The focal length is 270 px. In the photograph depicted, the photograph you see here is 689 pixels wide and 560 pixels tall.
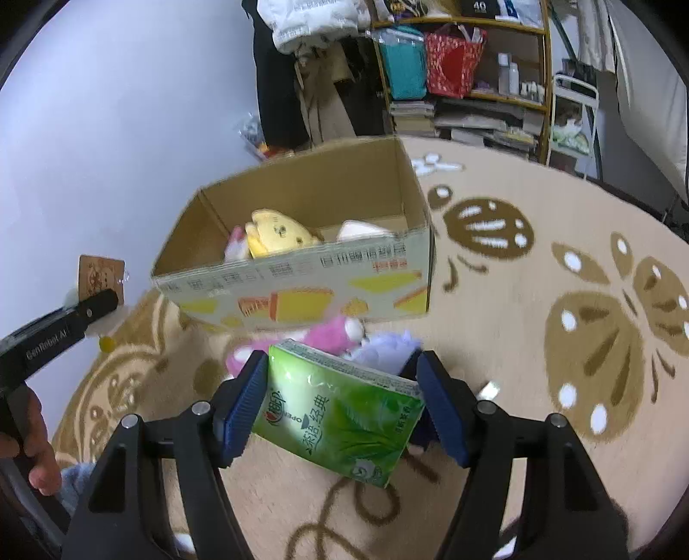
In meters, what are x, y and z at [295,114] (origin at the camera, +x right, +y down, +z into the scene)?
(-0.205, -0.724, 0.943)

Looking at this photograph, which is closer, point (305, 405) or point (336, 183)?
point (305, 405)

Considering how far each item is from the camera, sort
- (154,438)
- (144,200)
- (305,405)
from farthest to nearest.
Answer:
(144,200) > (305,405) > (154,438)

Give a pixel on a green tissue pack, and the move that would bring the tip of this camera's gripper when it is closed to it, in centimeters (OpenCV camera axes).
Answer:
[336,418], offset (-0.4, 1.9, -2.7)

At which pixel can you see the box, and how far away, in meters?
[302,293], 0.210 meters

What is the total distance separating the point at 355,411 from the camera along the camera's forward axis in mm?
100

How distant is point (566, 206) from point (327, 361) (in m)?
0.41

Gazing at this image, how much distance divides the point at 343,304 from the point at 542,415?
0.661 ft

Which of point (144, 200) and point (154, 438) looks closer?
point (154, 438)

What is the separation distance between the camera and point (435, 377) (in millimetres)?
88

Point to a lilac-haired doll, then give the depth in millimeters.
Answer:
[383,349], 183 millimeters

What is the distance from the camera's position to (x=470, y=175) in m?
0.36

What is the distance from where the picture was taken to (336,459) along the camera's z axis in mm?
100

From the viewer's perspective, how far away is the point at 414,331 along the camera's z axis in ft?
0.77

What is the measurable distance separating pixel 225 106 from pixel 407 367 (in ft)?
4.24

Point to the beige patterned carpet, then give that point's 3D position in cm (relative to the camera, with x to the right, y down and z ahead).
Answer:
[538, 345], at (17.9, 5.4, 19.1)

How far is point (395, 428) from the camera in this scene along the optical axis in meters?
0.10

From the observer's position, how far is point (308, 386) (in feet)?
0.35

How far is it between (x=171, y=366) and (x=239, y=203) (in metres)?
0.22

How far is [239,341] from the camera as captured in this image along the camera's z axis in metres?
0.27

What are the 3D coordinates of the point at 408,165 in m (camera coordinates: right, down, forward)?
(0.054, -0.103, 0.205)
